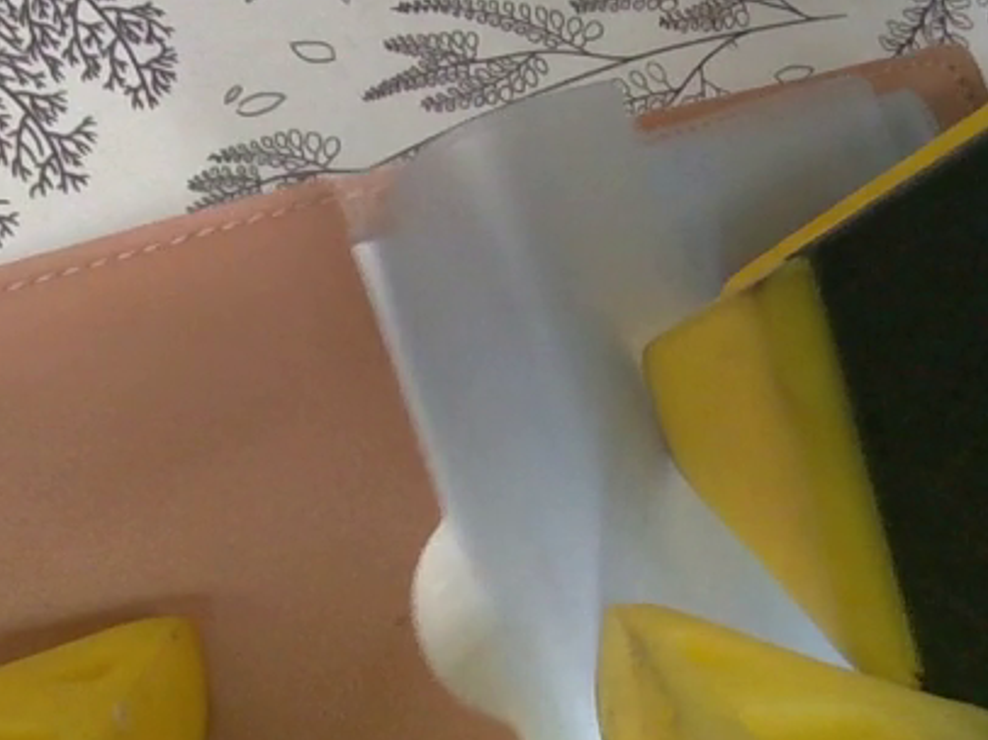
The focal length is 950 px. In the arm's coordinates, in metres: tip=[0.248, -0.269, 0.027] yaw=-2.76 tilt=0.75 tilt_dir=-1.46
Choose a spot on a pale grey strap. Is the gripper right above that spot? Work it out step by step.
Pale grey strap: at (529, 337)
Spot straight below the gripper: (369, 650)
Offset right in the picture ~ 0.019 m
Offset up in the picture ~ 0.036 m
Picture right, in the arm's axes = (cos(yaw), sin(yaw)) = (cos(-2.76), sin(-2.76)) = (-0.928, -0.372)
Picture up, in the arm's axes = (-sin(yaw), cos(yaw)) = (0.372, -0.928)
Move = offset right * picture right + offset up * picture up = 0.019 * (-0.928, -0.372) + 0.036 * (0.372, -0.928) = (-0.004, -0.040) m
Goal = tip + move = (0.248, -0.269) + (-0.004, -0.040) = (0.244, -0.309) m
Distance to move = sqrt((-0.004)**2 + (-0.040)**2) = 0.040 m
Lined up (within 0.02 m)? 0.040 >= 0.02, so no
